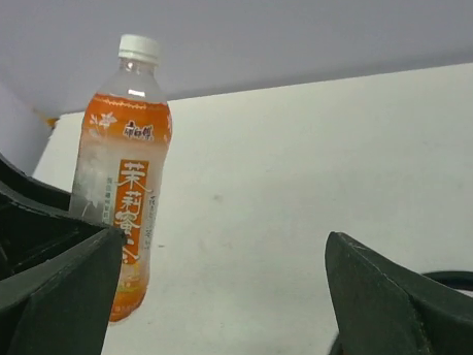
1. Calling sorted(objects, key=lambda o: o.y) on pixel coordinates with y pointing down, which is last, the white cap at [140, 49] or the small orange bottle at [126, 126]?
The small orange bottle
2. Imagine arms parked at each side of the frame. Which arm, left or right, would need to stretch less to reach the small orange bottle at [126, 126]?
Left
